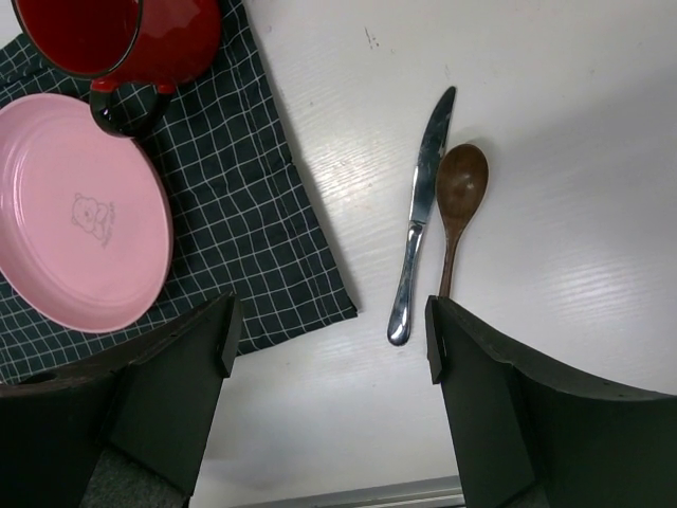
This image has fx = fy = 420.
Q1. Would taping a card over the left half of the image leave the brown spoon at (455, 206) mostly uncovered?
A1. Yes

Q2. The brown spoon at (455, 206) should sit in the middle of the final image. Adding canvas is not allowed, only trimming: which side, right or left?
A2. Left

